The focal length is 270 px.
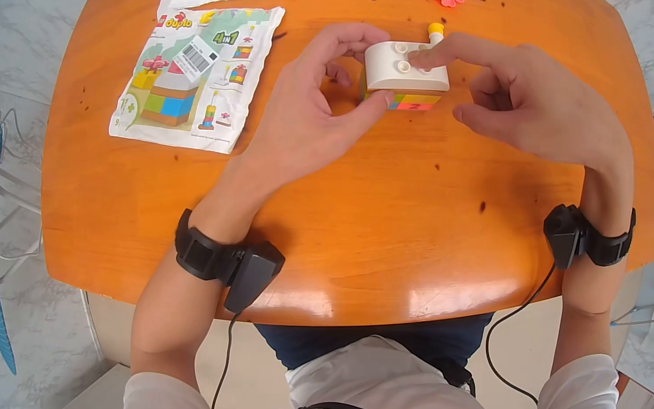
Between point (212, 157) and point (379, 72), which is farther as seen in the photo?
point (212, 157)

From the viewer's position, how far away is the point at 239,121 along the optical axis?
24.2 cm

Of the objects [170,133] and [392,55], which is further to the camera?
[170,133]

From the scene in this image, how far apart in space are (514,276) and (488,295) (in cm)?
3.9

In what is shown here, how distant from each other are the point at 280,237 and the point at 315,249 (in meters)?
0.036

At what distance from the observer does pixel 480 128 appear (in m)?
0.152

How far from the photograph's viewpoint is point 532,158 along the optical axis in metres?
0.241

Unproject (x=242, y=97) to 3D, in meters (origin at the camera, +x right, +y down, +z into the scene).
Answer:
(-0.083, -0.103, 0.240)

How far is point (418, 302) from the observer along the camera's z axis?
0.248 m

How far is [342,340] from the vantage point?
0.413 metres

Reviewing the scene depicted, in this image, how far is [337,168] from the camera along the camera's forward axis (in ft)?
0.816

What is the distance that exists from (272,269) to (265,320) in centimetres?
7.7

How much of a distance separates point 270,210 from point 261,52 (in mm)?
160

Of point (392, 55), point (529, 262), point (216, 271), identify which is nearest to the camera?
point (392, 55)

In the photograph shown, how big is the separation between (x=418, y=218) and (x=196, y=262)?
200 millimetres

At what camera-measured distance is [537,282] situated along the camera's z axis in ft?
0.792

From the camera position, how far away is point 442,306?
247 millimetres

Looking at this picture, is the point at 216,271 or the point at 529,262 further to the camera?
the point at 529,262

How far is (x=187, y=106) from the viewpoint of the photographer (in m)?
0.232

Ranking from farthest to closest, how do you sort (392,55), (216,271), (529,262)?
(529,262), (216,271), (392,55)

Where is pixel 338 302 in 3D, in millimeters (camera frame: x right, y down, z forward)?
(10, 94, 252)

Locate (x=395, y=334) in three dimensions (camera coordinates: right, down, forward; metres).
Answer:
(0.113, 0.218, 0.410)

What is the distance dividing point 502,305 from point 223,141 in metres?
0.342
